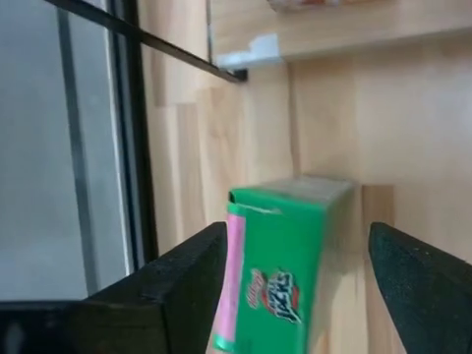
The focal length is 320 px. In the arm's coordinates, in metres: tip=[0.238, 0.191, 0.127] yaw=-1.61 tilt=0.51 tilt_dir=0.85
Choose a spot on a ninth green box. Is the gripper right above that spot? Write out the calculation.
Ninth green box: pixel (282, 265)
Where the gripper would land: (308, 230)
Gap right in the image ≈ -0.010 m
Gap up in the image ≈ -0.014 m
Image right, in the arm's axes = (cos(yaw), sin(yaw)) = (cos(-1.61), sin(-1.61)) = (-0.039, -0.999)
Image up, in the arm's axes = (-sin(yaw), cos(yaw)) = (0.999, -0.039)
Move = gap right * image right + gap up * image up = -0.010 * (-0.039, -0.999) + (-0.014) * (0.999, -0.039) = (-0.014, 0.011) m
Target = tip + move = (0.238, 0.191) + (-0.014, 0.011) = (0.224, 0.202) m
Distance to move = sqrt((-0.014)^2 + 0.011^2) = 0.018 m
Lined up (within 0.02 m)? 0.018 < 0.02, so yes
